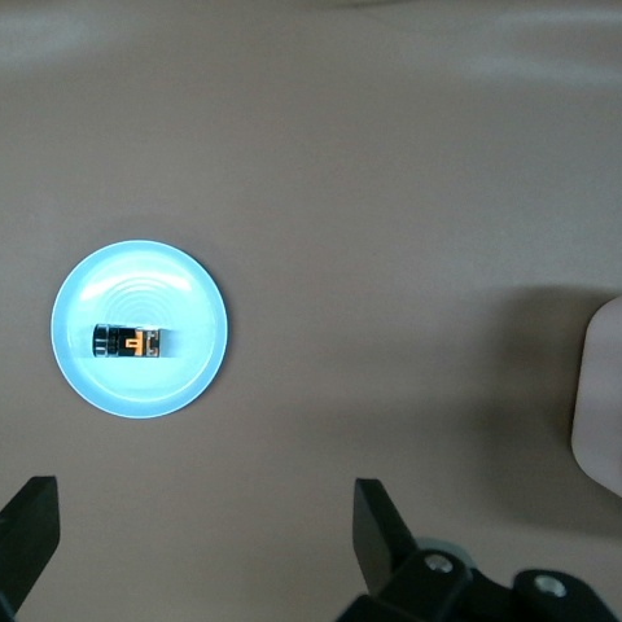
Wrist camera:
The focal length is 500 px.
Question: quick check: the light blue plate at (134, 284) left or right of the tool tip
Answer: Left

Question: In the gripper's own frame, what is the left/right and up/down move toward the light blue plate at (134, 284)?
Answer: Left: 0.10 m, up: 0.06 m

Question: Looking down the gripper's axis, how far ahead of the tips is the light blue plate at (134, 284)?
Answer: 0.38 m

